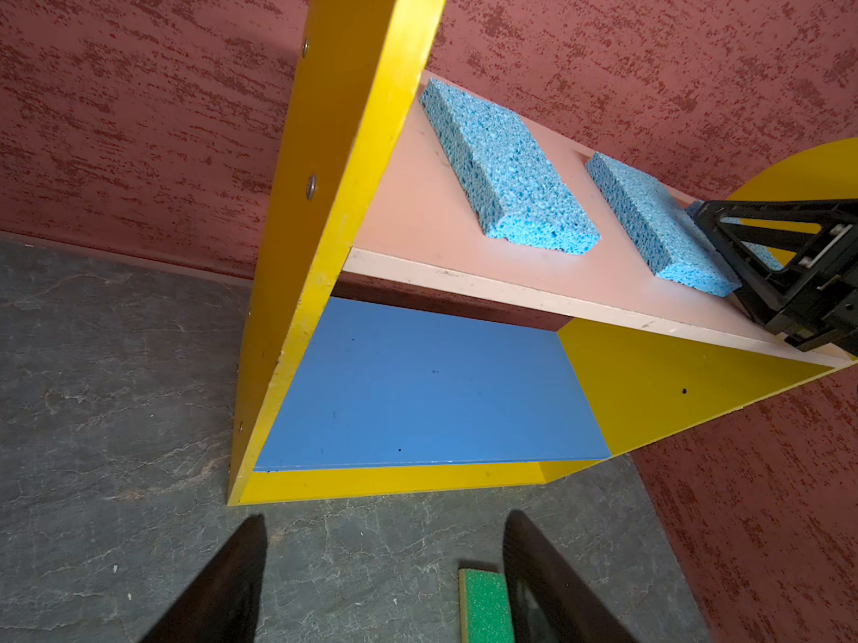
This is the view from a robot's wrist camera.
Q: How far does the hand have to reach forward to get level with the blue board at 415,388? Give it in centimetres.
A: 30.9 cm.
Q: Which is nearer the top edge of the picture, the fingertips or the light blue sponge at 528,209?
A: The light blue sponge at 528,209 is nearer the top of the picture than the fingertips.
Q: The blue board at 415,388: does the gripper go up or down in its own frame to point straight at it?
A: You'd move down.
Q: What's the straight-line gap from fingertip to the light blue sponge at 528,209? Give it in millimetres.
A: 159 mm, roughly.
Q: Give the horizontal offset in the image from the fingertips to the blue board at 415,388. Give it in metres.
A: It's 0.043 m right.
